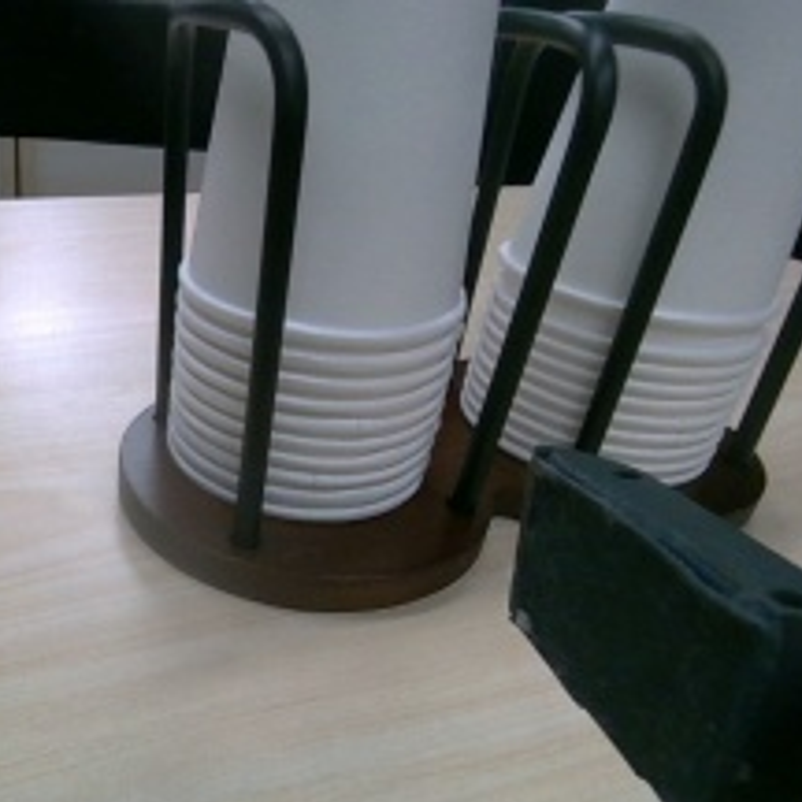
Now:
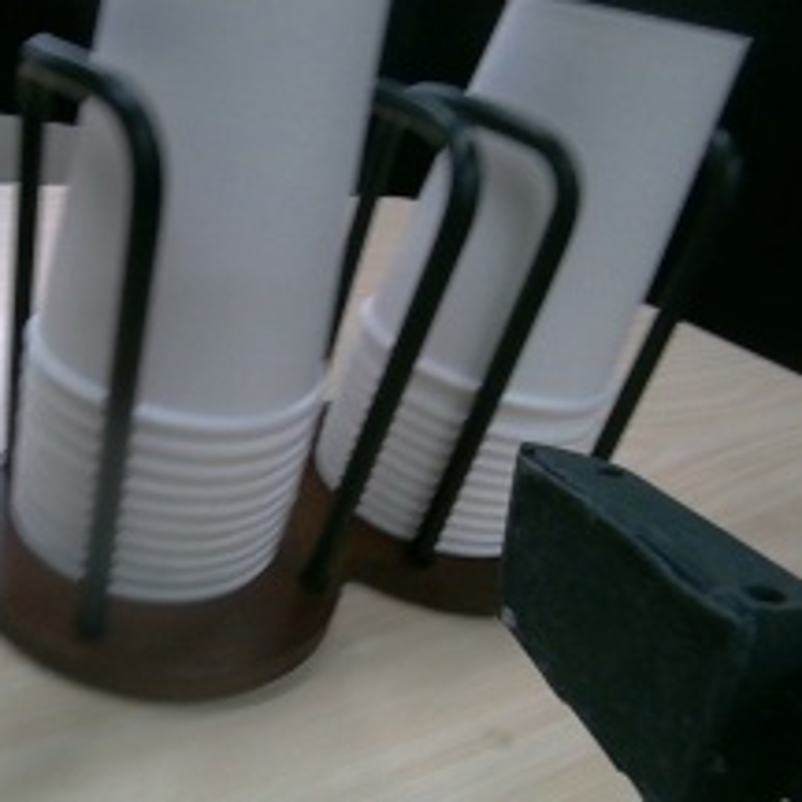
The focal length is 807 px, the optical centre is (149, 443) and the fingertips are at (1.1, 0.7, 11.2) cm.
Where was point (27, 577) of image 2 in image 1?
[185, 500]
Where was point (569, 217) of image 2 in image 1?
[717, 113]
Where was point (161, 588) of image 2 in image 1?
[312, 506]
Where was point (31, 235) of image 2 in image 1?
[181, 192]
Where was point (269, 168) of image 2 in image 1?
[405, 82]
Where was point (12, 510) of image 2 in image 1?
[168, 443]
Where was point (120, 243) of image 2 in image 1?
[268, 163]
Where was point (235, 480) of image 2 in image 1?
[383, 394]
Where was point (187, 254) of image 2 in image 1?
[328, 175]
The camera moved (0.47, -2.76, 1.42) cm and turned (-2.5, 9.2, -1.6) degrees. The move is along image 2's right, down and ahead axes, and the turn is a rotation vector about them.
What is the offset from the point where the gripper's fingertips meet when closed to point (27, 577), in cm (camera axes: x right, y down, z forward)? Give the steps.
Same point in image 1: (185, 500)
Lens distortion: small
Corrected for the turn = (185, 500) rotated by (2.5, -9.2, 1.6) degrees = (54, 464)
Disparity in y = 464 - 577 = -113 px
Pixels from centre = 464 - 443 = 21 px
Depth = (focal length * move down - pixels from centre * move ahead) / disparity = (807 * (-2.76) - 21 * 1.42) / (-113) = (-2227.32 - 29.82) / (-113) = -2257.14 / (-113) = 20.0 cm
Right of the camera = (x - centre x) * depth / focal length = (27 - 149) * 20.0 / 807 = -3.0 cm
Down from the camera = (y - centre y) * depth / focal length = (577 - 443) * 20.0 / 807 = 3.3 cm
Offset = (right, down, depth) - fingertips = (-3.0, 3.3, 20.0) - (1.1, 0.7, 11.2) = (-4.1, 2.6, 8.8) cm
Between the fingers? no
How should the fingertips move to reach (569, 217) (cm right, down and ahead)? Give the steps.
Same point in image 1: (717, 113)
Lens distortion: small
Corrected for the turn = (717, 113) rotated by (2.5, -9.2, 1.6) degrees = (558, 117)
Disparity in y = 117 - 217 = -100 px
Pixels from centre = 117 - 443 = -326 px
Depth = (focal length * move down - pixels from centre * move ahead) / disparity = (807 * (-2.76) - (-326) * 1.42) / (-100) = (-2227.32 - (-462.92)) / (-100) = -1764.4 / (-100) = 17.6 cm
Right of the camera = (x - centre x) * depth / focal length = (569 - 149) * 17.6 / 807 = 9.2 cm
Down from the camera = (y - centre y) * depth / focal length = (217 - 443) * 17.6 / 807 = -4.9 cm
Offset = (right, down, depth) - fingertips = (9.2, -4.9, 17.6) - (1.1, 0.7, 11.2) = (8.1, -5.6, 6.4) cm
Between the fingers? no
